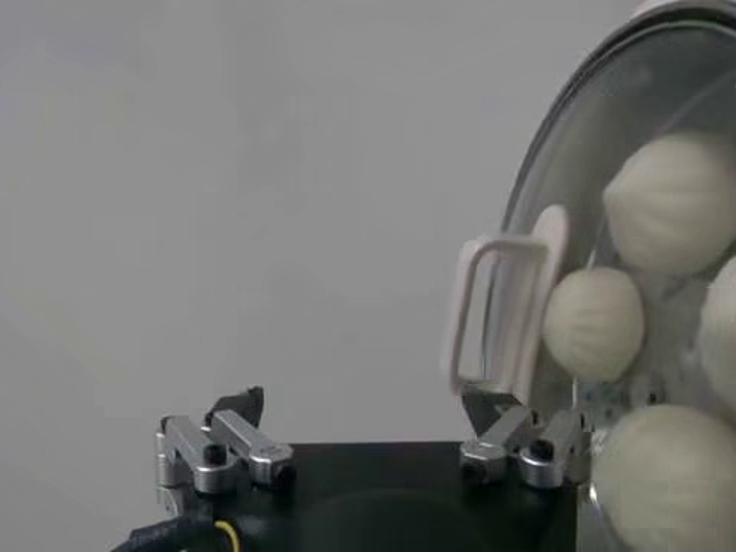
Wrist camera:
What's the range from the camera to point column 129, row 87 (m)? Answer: I'd say 0.539 metres.
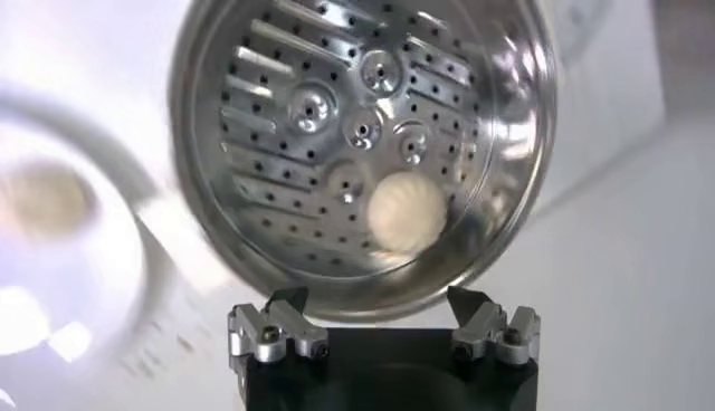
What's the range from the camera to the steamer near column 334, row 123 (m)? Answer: I'd say 0.323 metres.
